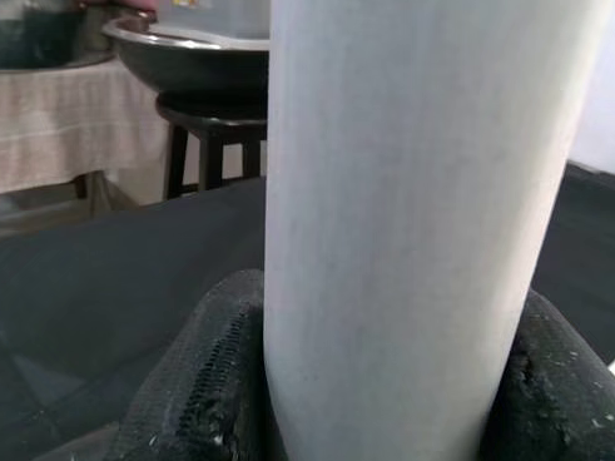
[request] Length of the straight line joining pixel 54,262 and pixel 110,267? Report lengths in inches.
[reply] I'd say 1.4 in.
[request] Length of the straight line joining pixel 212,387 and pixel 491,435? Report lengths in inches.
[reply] I'd say 1.5 in.
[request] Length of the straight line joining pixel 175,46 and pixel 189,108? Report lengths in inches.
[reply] I'd say 3.9 in.
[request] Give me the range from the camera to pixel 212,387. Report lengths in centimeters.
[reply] Roughly 6.2 cm.
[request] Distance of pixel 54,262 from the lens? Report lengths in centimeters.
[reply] Depth: 33.2 cm.
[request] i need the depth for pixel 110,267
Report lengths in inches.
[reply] It's roughly 13.1 in from the lens.
